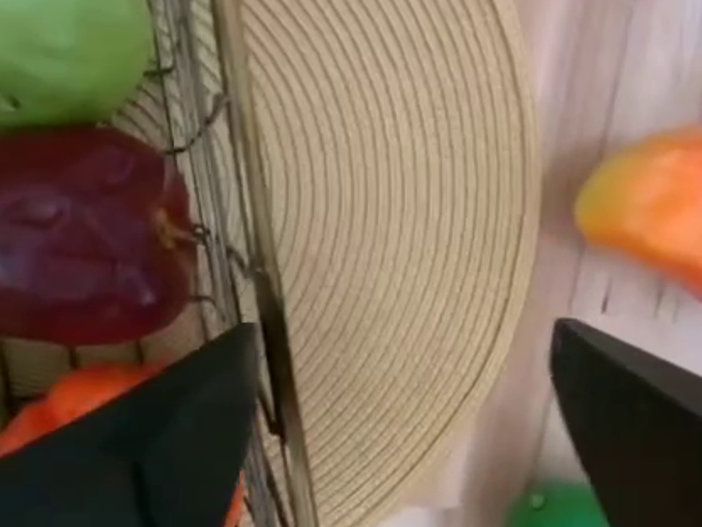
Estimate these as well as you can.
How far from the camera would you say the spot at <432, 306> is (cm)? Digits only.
23.3
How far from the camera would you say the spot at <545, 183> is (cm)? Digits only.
23.3
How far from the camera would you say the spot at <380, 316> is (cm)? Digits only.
22.9
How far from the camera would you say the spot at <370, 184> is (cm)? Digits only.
22.0
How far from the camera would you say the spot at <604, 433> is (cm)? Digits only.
8.7
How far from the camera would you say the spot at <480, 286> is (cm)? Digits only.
23.5
